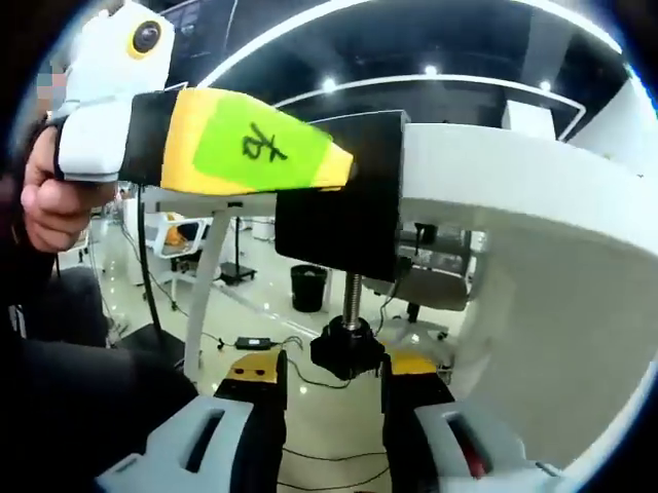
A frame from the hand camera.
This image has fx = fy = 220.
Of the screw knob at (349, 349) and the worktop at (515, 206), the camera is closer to the worktop.
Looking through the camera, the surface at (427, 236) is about 62.4 centimetres away.
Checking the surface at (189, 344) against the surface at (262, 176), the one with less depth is the surface at (262, 176).
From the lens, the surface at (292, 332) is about 118.9 centimetres away.
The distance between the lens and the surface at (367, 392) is 76.3 centimetres.
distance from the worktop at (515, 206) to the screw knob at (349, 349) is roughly 9.4 centimetres
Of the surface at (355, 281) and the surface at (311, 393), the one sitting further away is the surface at (311, 393).
